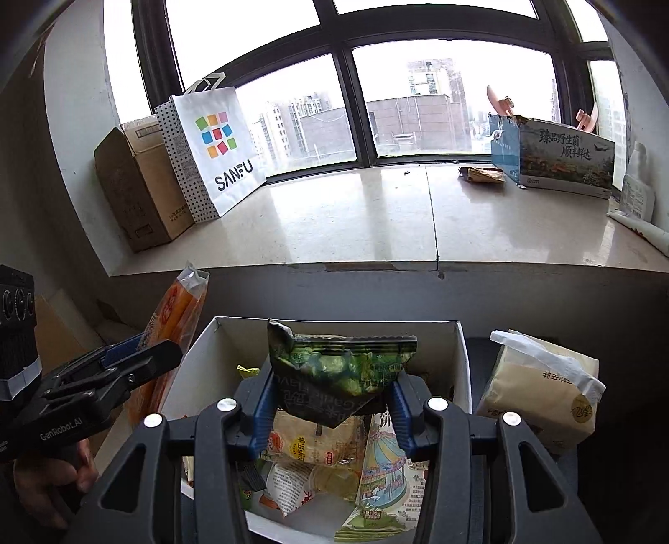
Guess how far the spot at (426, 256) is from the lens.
29.0 cm from the camera.
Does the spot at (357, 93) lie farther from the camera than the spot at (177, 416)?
Yep
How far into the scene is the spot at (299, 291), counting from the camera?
Looks like 37.2 cm.
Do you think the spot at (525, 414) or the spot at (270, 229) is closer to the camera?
The spot at (525, 414), I think.
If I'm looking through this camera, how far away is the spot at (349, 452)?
The depth is 19.6 cm.
